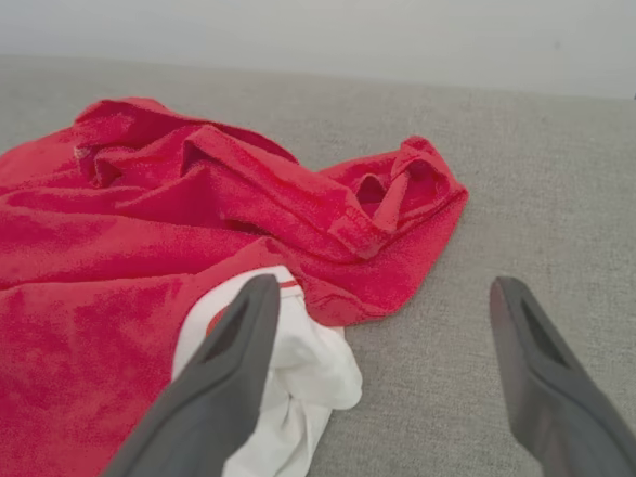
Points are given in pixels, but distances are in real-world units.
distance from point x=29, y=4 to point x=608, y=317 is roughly 0.76 m
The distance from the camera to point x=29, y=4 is 0.71 m.
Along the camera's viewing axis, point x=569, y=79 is 0.58 m out.
